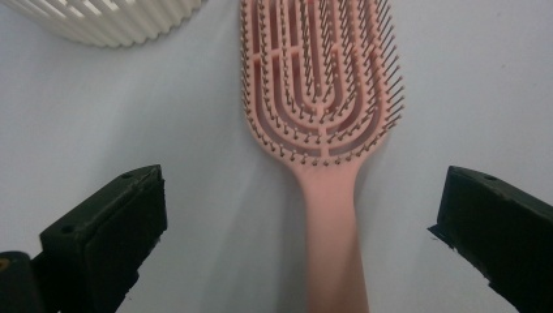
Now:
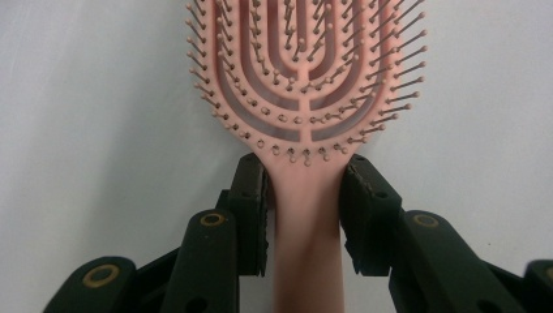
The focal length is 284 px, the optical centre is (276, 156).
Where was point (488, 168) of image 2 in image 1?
hidden
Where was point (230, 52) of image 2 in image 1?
[267, 99]
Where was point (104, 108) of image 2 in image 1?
[173, 144]
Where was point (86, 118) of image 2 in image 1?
[159, 151]
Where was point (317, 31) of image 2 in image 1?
[328, 82]
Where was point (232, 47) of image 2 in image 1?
[269, 96]
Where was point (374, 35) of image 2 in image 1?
[369, 83]
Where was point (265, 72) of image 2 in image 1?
[293, 111]
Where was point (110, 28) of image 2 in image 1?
[181, 89]
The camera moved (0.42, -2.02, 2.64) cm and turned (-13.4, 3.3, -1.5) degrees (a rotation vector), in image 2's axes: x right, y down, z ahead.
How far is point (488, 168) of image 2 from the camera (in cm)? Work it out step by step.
Match in image 1: hidden, so can't triangulate
Estimated depth ≈ 11.2 cm
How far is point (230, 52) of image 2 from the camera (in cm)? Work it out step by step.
Match in image 1: (267, 99)
Lens distortion: small
Without the rotation = (267, 99) rotated by (13.4, -3.3, 1.5) degrees = (252, 24)
Parallax in y = 24 - 52 = -28 px
Pixels from centre = 24 - 156 = -132 px
Depth = (focal length * move down - pixels from centre * move ahead) / parallax = (284 * (-2.02) - (-132) * 2.64) / (-28) = (-573.68 - (-348.48)) / (-28) = -225.2 / (-28) = 8.0 cm
